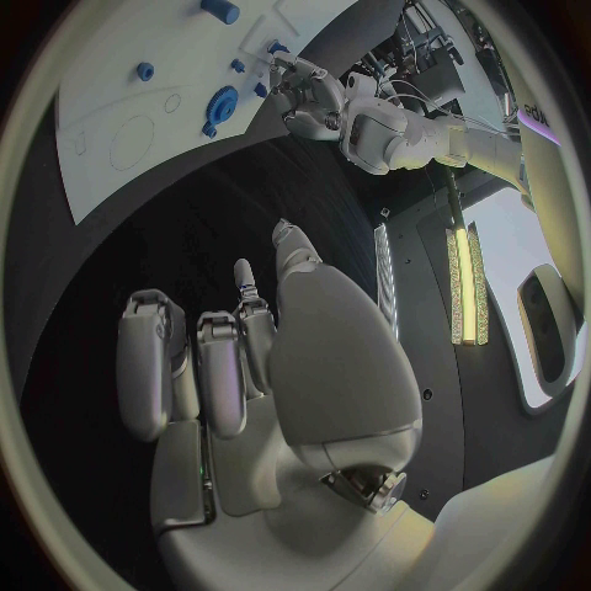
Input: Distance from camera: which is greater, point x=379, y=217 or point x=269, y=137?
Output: Point x=379, y=217
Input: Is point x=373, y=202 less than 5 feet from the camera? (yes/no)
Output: No
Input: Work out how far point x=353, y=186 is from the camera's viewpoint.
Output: 8.4 feet
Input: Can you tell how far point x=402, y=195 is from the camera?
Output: 7.9 feet
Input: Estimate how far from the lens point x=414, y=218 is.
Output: 7.1 feet
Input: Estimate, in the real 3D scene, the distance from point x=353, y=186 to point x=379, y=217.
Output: 2.1 feet
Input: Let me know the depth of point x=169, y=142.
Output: 0.5 feet
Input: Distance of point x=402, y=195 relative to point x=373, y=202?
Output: 1.9 feet
